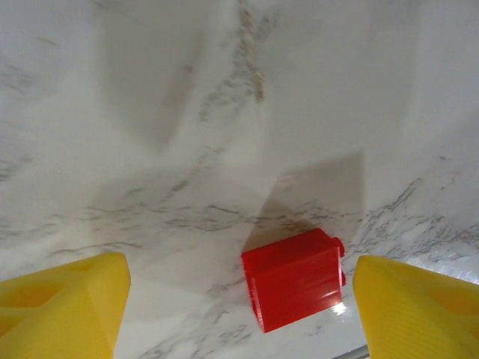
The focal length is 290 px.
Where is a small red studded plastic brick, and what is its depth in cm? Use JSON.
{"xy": [295, 276], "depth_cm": 11.7}
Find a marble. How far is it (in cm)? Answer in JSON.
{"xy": [144, 151], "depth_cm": 10.0}
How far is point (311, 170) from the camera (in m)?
0.121
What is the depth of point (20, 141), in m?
0.088
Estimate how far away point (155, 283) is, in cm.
11.7
